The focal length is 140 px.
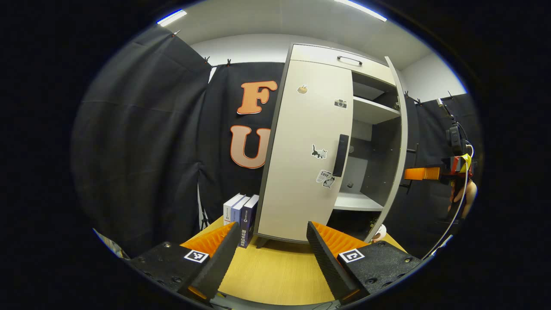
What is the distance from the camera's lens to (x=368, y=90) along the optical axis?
1.681ft

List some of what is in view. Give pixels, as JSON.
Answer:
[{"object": "wooden table", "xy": [275, 271]}]

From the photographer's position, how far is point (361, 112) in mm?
499

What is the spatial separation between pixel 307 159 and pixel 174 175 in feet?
2.710

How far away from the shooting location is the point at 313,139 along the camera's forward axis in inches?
17.18

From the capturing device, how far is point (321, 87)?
0.420 meters

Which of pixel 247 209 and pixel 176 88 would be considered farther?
pixel 176 88

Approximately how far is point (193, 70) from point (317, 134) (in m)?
0.970

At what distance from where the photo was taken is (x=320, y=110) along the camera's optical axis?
426 millimetres

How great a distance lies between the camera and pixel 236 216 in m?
0.479

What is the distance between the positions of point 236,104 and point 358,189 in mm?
1044

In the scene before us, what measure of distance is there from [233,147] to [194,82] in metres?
0.642

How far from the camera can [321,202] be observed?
1.467 feet

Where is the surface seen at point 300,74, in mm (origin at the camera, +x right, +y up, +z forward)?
(96, 353, 429)

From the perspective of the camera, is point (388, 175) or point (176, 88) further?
point (176, 88)

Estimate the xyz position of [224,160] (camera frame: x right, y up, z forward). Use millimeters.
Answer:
(-378, -33, 983)

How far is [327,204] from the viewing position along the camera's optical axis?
1.458 ft

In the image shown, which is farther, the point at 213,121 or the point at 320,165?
the point at 213,121
